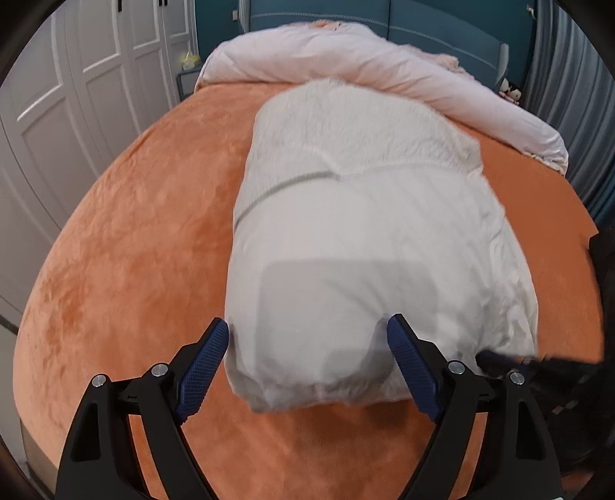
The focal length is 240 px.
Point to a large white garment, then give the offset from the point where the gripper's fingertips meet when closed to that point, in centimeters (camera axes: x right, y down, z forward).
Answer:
(346,230), offset (1.9, -5.0, -1.2)

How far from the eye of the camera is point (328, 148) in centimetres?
15.2

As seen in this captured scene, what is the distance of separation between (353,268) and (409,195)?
2.45 inches

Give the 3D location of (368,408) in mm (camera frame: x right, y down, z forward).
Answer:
(51, 127, 173)

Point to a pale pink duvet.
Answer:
(346,50)

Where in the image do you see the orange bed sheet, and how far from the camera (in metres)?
(134, 250), 0.247 metres

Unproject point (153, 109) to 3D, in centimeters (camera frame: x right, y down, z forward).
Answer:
(-96.6, -94.0, 101.5)

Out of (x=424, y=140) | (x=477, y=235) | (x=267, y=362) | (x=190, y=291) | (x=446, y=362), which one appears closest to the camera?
(x=446, y=362)

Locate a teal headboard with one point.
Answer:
[423,23]

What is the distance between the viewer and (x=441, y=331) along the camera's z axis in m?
0.106

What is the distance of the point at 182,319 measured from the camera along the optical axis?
0.679 feet

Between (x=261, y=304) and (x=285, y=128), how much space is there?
15.2 cm

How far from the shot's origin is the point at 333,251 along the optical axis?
114mm

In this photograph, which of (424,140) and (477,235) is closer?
(477,235)

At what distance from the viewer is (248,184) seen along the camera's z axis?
162 mm

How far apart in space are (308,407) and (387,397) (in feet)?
0.294

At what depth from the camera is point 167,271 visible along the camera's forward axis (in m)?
0.236

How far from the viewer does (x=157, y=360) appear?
0.180 meters

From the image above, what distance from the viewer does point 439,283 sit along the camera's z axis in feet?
0.369

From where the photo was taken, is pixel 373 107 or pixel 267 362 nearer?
pixel 267 362

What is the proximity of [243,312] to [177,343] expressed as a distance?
0.434 feet
